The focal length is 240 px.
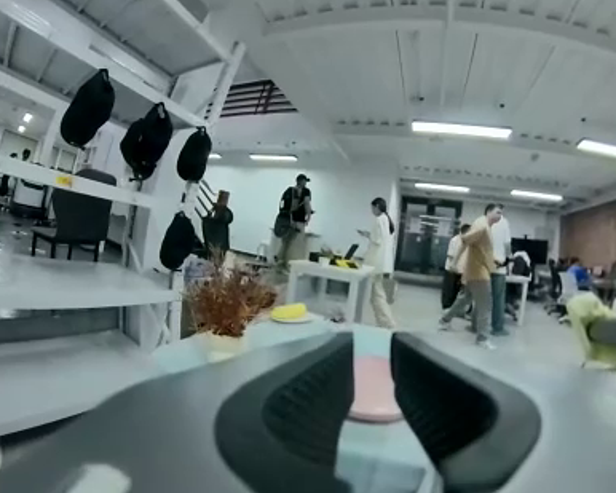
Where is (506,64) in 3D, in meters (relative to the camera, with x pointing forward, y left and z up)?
(1.428, -1.889, 1.807)

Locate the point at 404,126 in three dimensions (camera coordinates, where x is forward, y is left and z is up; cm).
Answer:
(326.9, -147.0, 189.8)

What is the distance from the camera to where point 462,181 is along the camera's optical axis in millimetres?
4029

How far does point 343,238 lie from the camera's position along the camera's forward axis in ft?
15.089

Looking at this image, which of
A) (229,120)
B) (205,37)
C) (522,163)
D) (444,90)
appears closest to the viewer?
(205,37)

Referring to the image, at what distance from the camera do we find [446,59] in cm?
164.7

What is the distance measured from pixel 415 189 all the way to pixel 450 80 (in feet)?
8.883

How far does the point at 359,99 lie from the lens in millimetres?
2905

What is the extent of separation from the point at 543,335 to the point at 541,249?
8.572 ft

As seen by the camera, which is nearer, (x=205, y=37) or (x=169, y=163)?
(x=205, y=37)

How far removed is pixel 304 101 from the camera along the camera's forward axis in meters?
2.905

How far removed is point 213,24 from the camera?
148.0 centimetres

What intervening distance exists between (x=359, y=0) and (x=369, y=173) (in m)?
3.143

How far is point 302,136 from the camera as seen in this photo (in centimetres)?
446.7

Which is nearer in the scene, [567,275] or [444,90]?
[444,90]

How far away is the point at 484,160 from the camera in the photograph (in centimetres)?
348.4

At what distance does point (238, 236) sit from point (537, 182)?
665.5 centimetres

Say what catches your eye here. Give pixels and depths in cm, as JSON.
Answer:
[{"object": "pink plate", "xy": [371, 401], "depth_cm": 44.9}]
